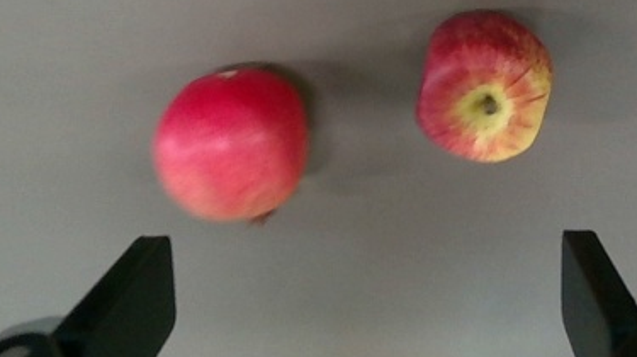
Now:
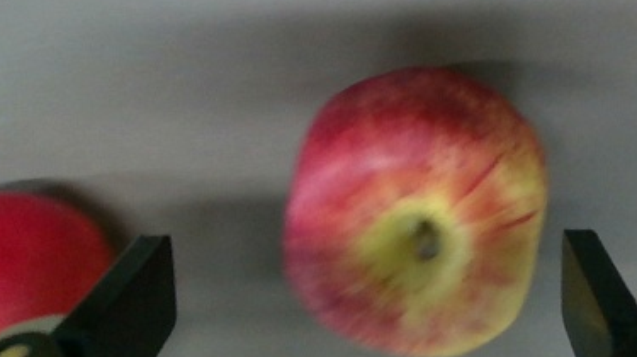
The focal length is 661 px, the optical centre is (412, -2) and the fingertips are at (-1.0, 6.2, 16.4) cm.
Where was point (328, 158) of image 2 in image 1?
[444, 64]
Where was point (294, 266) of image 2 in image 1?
[423, 114]
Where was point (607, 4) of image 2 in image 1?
out of view
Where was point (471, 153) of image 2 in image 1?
[515, 65]
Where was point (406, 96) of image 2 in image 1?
[483, 33]
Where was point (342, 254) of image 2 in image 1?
[448, 109]
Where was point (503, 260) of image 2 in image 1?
[527, 116]
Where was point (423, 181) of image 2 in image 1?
[491, 77]
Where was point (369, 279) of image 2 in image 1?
[460, 122]
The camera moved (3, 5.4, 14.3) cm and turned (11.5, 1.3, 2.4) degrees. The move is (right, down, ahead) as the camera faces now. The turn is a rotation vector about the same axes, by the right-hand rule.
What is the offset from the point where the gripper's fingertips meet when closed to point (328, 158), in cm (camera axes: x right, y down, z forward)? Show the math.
In image 1: (444, 64)
Lens distortion: small
Without the rotation = (444, 64) rotated by (-11.5, -1.3, -2.4) degrees = (436, 201)
Disparity in x = 436 - 328 = 108 px
Pixels from centre = 436 - 412 = 24 px
Depth = (focal length · move right - pixels from centre · move ahead) / disparity = (661 · 3 - 24 · 14.3) / 108 = (1983 - 343.2) / 108 = 1639.8 / 108 = 15.2 cm
Right of the camera = (x - centre x) · depth / focal length = (328 - 412) · 15.2 / 661 = -1.9 cm
Down from the camera = (y - centre y) · depth / focal length = (158 - (-2)) · 15.2 / 661 = 3.7 cm
Offset = (right, down, depth) - fingertips = (-1.9, 3.7, 15.2) - (-1.0, 6.2, 16.4) = (-0.9, -2.5, -1.2) cm
Between the fingers? no
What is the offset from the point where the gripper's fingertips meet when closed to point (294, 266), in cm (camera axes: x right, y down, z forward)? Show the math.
In image 1: (423, 114)
Lens distortion: small
Without the rotation = (423, 114) rotated by (-11.5, -1.3, -2.4) degrees = (416, 257)
Disparity in x = 416 - 294 = 122 px
Pixels from centre = 416 - 412 = 4 px
Depth = (focal length · move right - pixels from centre · move ahead) / disparity = (661 · 3 - 4 · 14.3) / 122 = (1983 - 57.2) / 122 = 1925.8 / 122 = 15.8 cm
Right of the camera = (x - centre x) · depth / focal length = (294 - 412) · 15.8 / 661 = -2.8 cm
Down from the camera = (y - centre y) · depth / focal length = (266 - (-2)) · 15.8 / 661 = 6.4 cm
Offset = (right, down, depth) - fingertips = (-2.8, 6.4, 15.8) - (-1.0, 6.2, 16.4) = (-1.8, 0.2, -0.6) cm
Between the fingers? yes
